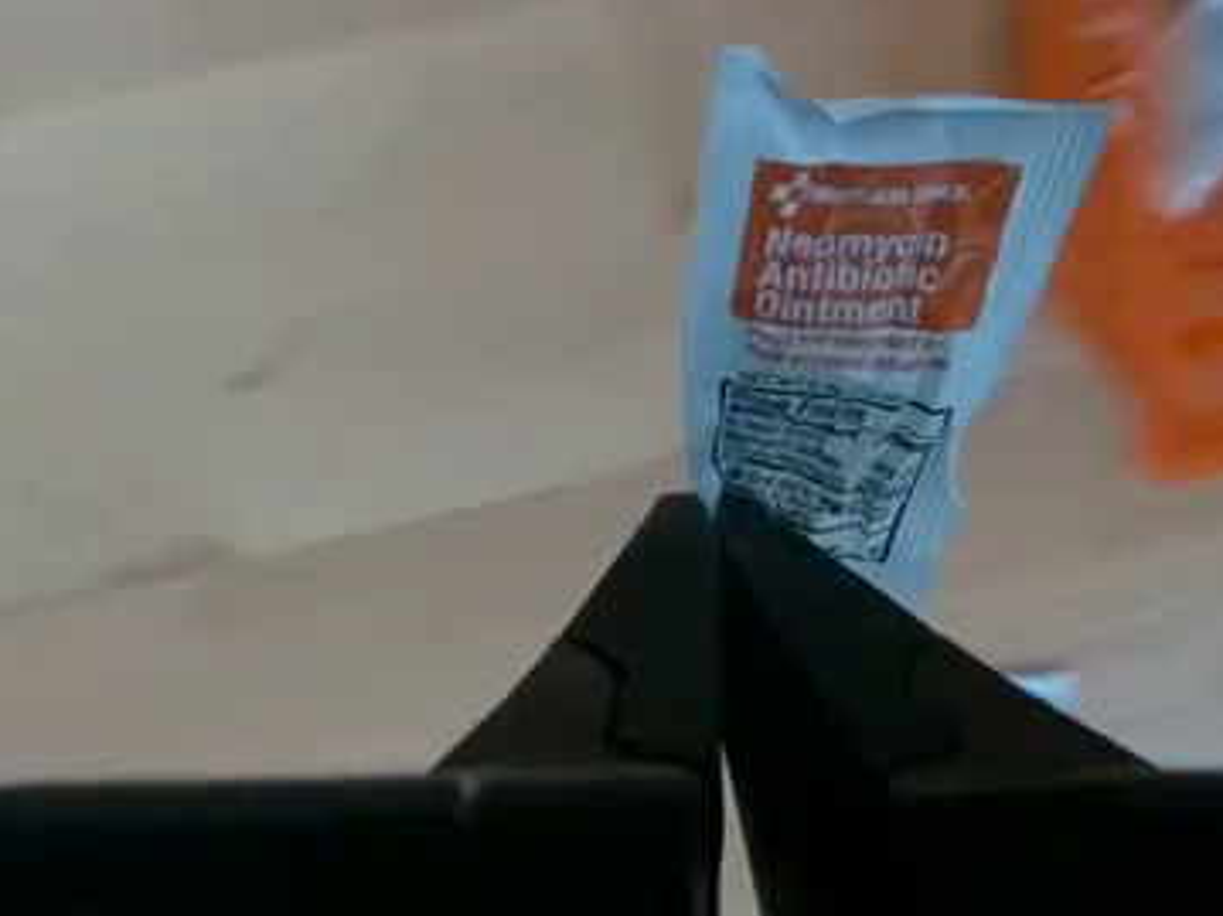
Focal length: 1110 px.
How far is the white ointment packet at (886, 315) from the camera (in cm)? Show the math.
Physical span ≈ 3.0 cm
Edge pixels: (693, 243), (1005, 360)
Span in the image = √((1005 − 693)² + (360 − 243)²) = 333 px
Depth = focal length × physical span ÷ span in the image = 1110 × 3.0 ÷ 333 = 10.0 cm
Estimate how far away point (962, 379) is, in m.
0.100
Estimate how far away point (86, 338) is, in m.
0.200
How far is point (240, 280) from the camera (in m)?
0.200
